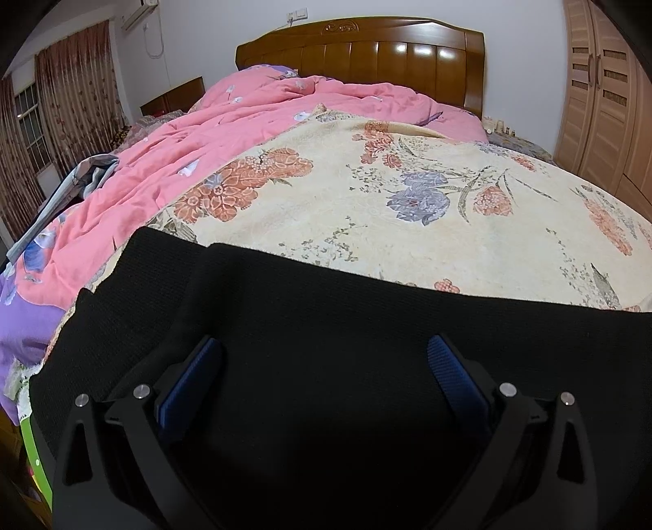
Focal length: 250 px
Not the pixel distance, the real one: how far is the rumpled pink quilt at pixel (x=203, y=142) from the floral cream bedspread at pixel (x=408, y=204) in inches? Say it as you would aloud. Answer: Twenty-four inches.
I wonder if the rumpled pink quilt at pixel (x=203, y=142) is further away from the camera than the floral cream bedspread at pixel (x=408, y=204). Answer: Yes.
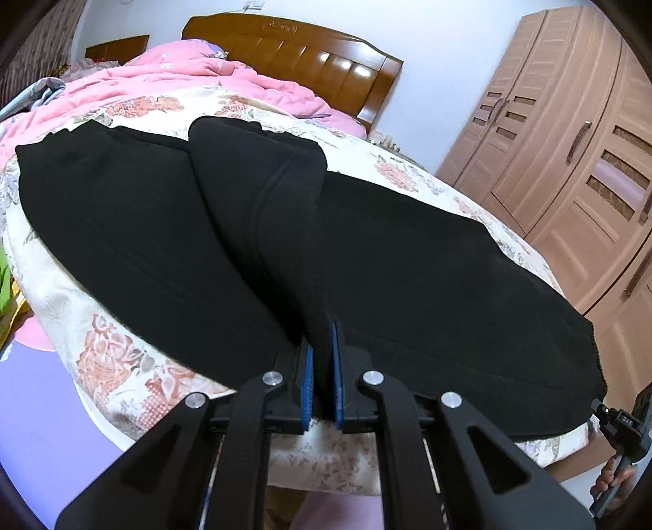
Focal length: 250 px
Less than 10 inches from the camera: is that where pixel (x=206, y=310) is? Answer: Yes.
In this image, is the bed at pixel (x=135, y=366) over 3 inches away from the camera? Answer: Yes.
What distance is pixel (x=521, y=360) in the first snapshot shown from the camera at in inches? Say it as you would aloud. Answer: Three inches.
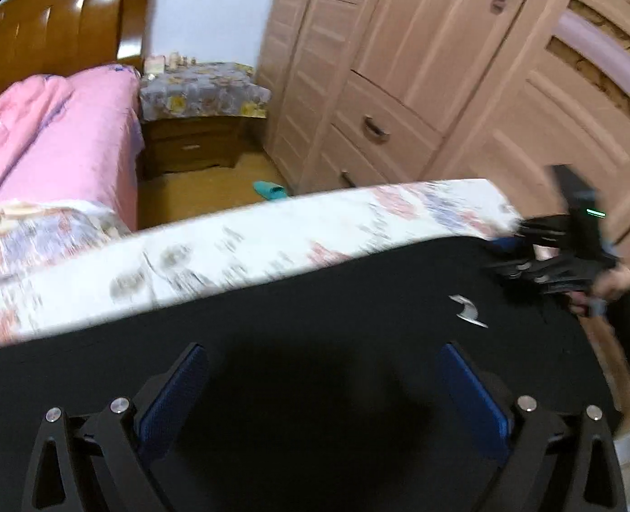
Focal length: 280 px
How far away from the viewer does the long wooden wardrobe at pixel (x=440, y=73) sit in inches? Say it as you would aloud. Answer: Nineteen inches.
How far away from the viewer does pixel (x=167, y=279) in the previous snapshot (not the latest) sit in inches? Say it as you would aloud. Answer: Five inches.
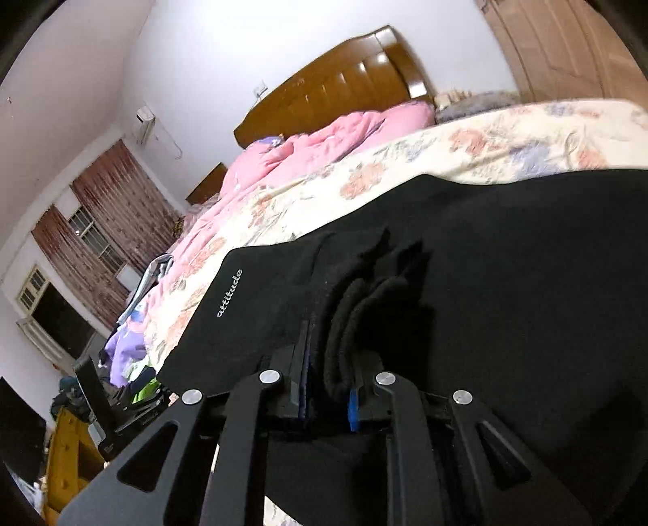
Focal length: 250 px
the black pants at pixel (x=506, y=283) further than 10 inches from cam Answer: No.
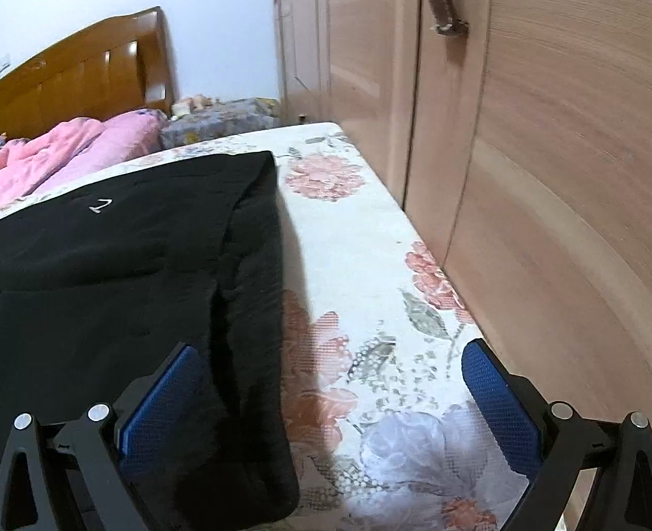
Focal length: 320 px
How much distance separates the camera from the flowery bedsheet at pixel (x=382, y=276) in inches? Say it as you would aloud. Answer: Nine inches.
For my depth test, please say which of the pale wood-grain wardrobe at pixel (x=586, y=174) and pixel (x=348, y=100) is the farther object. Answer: Pixel (x=348, y=100).
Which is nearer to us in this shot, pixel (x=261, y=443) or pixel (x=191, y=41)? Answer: Pixel (x=261, y=443).
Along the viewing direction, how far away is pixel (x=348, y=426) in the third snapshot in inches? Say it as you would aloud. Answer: Six inches.
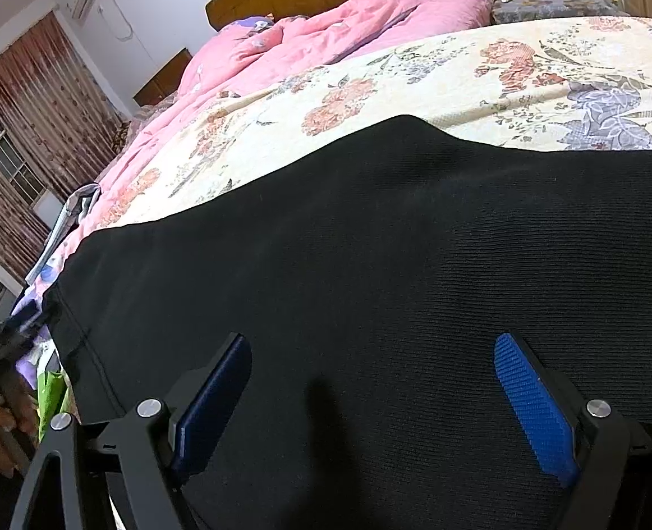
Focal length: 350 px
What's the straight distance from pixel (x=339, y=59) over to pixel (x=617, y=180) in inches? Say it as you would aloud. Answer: Thirty-seven inches.
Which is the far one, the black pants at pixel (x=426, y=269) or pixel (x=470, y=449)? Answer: The black pants at pixel (x=426, y=269).
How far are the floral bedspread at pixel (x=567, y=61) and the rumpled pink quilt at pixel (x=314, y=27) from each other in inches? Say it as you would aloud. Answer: Fifty-two inches.
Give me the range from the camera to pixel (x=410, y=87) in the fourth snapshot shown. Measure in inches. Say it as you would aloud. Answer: Forty-eight inches.
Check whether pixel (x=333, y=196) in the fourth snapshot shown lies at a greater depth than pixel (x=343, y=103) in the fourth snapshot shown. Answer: No.
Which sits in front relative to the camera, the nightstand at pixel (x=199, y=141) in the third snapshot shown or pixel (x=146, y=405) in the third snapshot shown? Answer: Pixel (x=146, y=405) in the third snapshot shown.
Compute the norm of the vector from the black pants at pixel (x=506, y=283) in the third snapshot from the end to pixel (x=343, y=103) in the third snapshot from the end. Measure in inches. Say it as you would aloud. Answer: Sixty-nine inches.
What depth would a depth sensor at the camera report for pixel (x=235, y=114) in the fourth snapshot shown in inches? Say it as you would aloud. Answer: Eighty-one inches.
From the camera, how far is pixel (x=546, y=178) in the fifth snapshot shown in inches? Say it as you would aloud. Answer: Five inches.
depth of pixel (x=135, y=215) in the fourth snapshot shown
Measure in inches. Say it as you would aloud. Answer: One hundred twenty-eight inches.
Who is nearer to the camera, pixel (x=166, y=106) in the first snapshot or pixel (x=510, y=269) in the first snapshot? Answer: Pixel (x=510, y=269) in the first snapshot.
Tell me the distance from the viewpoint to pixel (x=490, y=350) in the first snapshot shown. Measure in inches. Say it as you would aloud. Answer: Four inches.
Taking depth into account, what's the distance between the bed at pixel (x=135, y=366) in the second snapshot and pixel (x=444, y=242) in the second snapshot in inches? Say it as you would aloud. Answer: Eleven inches.
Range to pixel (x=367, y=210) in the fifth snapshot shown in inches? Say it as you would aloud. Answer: Twelve inches.
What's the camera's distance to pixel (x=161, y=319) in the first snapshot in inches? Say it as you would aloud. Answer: Four inches.
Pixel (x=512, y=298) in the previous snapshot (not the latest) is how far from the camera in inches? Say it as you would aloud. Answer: Six inches.
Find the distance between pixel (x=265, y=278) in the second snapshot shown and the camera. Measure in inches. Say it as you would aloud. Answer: Five inches.
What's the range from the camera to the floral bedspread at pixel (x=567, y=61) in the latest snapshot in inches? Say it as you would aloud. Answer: Eight inches.
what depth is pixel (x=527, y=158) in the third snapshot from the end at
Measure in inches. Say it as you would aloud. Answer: Seven inches.
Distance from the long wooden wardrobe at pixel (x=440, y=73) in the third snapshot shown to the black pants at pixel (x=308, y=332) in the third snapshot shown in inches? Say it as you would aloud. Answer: Twenty-five inches.
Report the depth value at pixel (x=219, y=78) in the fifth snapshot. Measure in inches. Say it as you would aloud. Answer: Fifty-eight inches.
